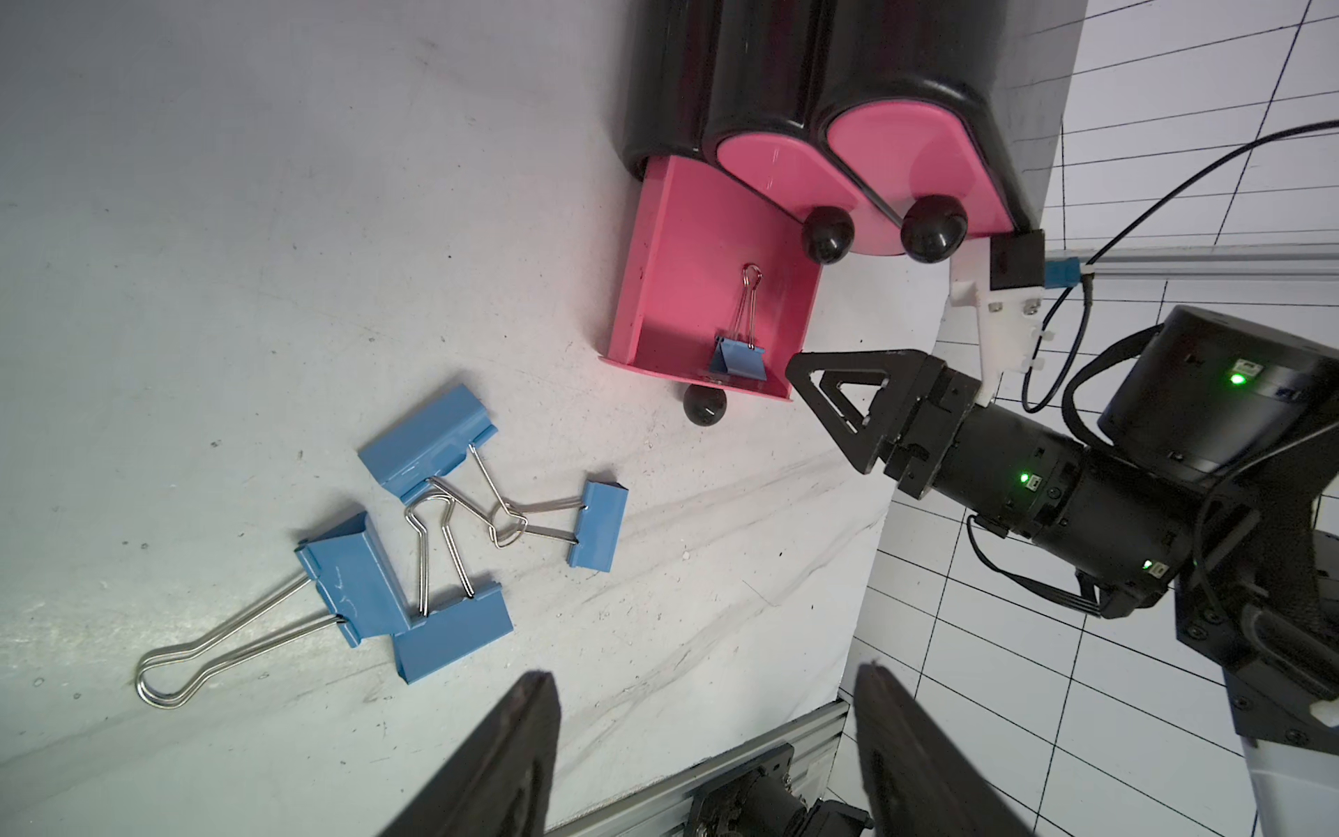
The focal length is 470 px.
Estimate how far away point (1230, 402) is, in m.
0.171
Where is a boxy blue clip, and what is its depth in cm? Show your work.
Location: (420, 448)
Opposite edges: (409, 415), (449, 472)
Apparent size = √((449 - 409)² + (472 - 415)²) = 70 px
True size ≈ 3.1 cm
Depth = focal length × true size / apparent size = 470 × 3.1 / 70 = 20.8 cm
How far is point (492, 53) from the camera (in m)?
0.212
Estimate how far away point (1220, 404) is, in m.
0.173
